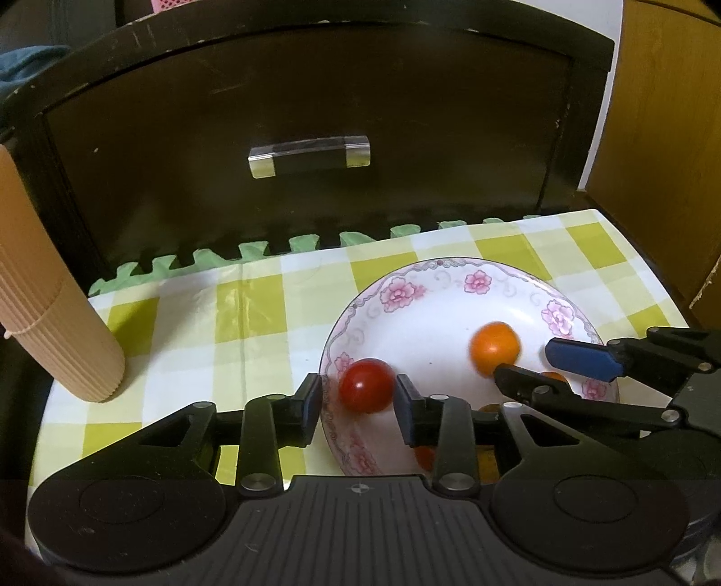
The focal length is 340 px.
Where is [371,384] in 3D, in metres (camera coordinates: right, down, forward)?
(0.005, 0.036, 0.152)

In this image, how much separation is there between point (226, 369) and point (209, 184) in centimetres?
15.0

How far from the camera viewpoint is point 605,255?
274 millimetres

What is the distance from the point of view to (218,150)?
0.226m

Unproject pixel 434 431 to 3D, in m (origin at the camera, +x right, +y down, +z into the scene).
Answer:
(0.025, 0.042, 0.105)

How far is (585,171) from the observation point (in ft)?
2.346

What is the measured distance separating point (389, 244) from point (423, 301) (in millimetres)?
78

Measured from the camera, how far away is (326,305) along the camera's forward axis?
250 millimetres

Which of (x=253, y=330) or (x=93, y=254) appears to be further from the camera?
(x=93, y=254)

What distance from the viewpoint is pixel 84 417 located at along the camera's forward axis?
0.589 ft

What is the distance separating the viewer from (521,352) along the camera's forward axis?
0.210 m

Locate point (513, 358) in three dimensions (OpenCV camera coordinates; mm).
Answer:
(93, 32, 189)

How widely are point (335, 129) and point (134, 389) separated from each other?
0.244 metres

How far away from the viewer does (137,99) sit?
176mm

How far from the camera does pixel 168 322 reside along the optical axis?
23.9cm

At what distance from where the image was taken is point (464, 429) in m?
0.083

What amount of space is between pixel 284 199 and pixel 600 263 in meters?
0.303

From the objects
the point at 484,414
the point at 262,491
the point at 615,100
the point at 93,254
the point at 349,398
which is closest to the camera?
the point at 262,491

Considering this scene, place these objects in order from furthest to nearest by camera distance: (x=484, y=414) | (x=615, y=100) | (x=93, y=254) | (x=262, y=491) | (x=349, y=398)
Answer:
(x=615, y=100) → (x=93, y=254) → (x=349, y=398) → (x=484, y=414) → (x=262, y=491)

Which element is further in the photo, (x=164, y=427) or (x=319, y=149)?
(x=319, y=149)

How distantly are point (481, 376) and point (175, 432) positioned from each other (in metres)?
0.178

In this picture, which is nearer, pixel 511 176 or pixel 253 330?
pixel 253 330

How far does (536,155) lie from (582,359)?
20.8 centimetres
